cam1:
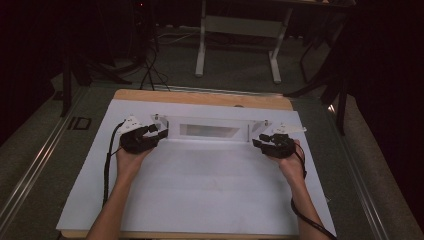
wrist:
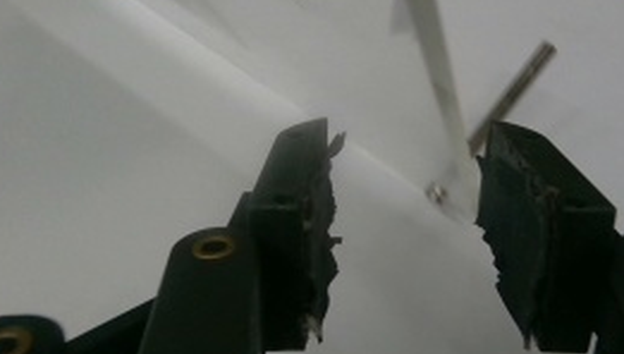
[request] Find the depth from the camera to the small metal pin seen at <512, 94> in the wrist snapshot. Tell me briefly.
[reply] Depth: 0.218 m.
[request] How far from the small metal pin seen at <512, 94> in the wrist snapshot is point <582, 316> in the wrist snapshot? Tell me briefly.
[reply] Roughly 0.161 m.
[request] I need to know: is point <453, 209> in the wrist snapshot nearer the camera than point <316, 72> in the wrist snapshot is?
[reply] yep
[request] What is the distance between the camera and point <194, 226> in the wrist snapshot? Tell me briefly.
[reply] 0.198 m or so.
